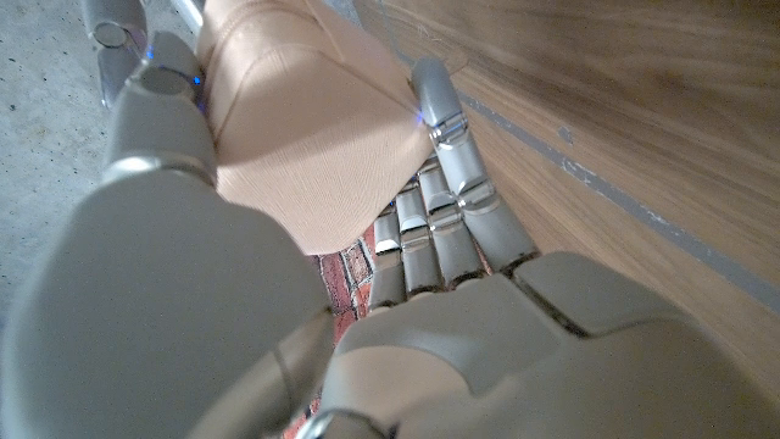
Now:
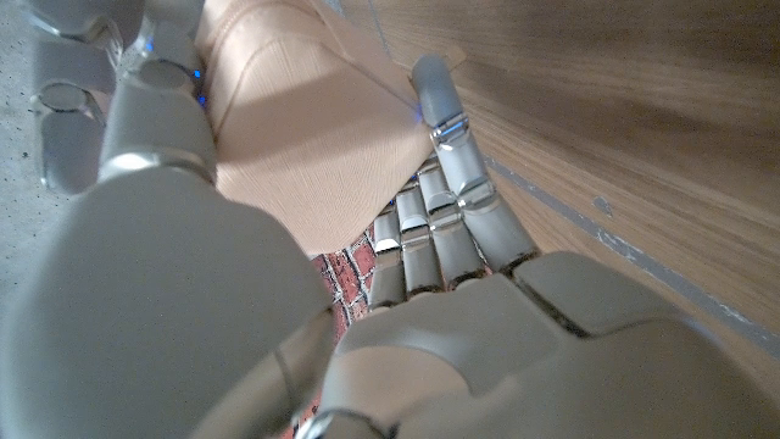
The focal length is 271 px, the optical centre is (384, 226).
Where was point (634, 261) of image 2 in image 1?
[589, 184]
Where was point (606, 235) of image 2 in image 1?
[568, 164]
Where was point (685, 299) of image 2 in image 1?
[625, 212]
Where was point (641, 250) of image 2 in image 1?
[594, 173]
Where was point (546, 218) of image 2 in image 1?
[522, 155]
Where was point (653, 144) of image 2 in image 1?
[602, 70]
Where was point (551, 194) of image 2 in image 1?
[526, 130]
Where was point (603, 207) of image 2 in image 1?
[566, 137]
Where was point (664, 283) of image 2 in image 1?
[611, 200]
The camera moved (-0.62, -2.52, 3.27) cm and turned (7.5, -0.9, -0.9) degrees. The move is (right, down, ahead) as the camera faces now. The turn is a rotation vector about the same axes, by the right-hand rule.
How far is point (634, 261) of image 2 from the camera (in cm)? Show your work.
Match in image 1: (589, 184)
Lens distortion: small
Without the rotation = (589, 184) rotated by (-7.5, 0.9, 0.9) degrees = (594, 223)
Disparity in x = 594 − 634 = -40 px
Pixels from centre = 594 − 384 = 210 px
Depth = (focal length × move right − pixels from centre × move ahead) ÷ disparity = (271 × (-0.62) − 210 × 3.27) ÷ (-40) = (-168.02 − 686.7) ÷ (-40) = -854.72 ÷ (-40) = 21.4 cm
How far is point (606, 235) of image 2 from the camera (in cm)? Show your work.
Match in image 1: (568, 164)
Lens distortion: small
Without the rotation = (568, 164) rotated by (-7.5, 0.9, 0.9) degrees = (571, 203)
Disparity in x = 571 − 606 = -35 px
Pixels from centre = 571 − 384 = 187 px
Depth = (focal length × move right − pixels from centre × move ahead) ÷ disparity = (271 × (-0.62) − 187 × 3.27) ÷ (-35) = (-168.02 − 611.49) ÷ (-35) = -779.51 ÷ (-35) = 22.3 cm
